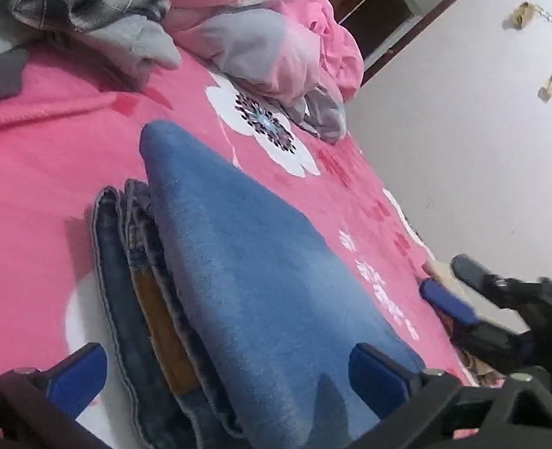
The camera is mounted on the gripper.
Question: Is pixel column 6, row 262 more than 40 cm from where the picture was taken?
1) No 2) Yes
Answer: 1

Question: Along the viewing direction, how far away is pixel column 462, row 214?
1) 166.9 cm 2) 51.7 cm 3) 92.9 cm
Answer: 1

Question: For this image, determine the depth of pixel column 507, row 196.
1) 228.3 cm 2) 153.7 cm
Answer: 2

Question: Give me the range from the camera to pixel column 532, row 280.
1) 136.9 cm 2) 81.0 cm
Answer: 1

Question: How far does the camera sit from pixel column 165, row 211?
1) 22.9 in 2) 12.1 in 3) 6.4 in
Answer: 3

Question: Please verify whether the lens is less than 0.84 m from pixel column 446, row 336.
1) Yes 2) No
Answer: 1

